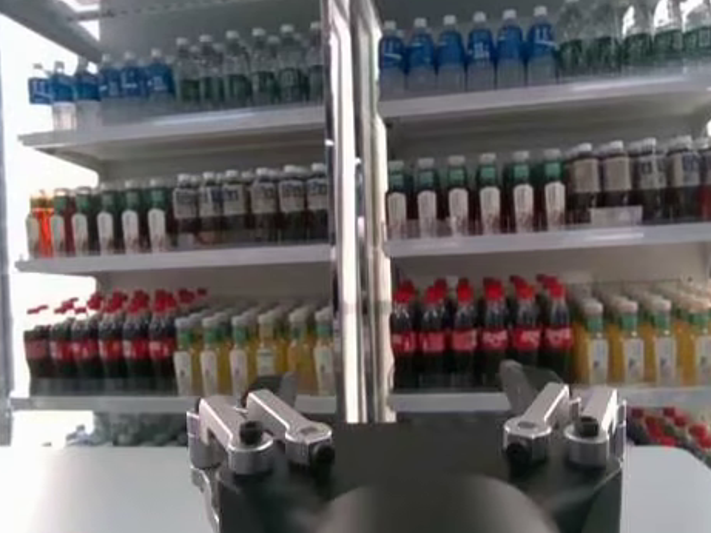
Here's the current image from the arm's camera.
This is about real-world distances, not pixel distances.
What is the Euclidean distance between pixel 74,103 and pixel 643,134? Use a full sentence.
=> The distance separating pixel 74,103 and pixel 643,134 is roughly 1.6 m.
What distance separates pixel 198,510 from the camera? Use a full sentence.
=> Pixel 198,510 sits 0.5 m from the camera.
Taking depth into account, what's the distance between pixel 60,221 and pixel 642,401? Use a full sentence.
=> The real-world distance between pixel 60,221 and pixel 642,401 is approximately 1.5 m.
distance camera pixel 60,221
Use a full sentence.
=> From the viewpoint of this photo, pixel 60,221 is 1.4 m away.
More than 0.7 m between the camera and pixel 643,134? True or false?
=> True
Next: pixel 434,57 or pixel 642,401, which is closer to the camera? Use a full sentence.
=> In the depth comparison of pixel 434,57 and pixel 642,401, the closer one is pixel 642,401.
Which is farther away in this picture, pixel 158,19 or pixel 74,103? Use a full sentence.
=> Between pixel 74,103 and pixel 158,19, the one that lies farther from the camera is pixel 158,19.
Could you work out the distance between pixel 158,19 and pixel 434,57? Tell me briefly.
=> Straight-line distance, pixel 158,19 to pixel 434,57: 1.0 m.
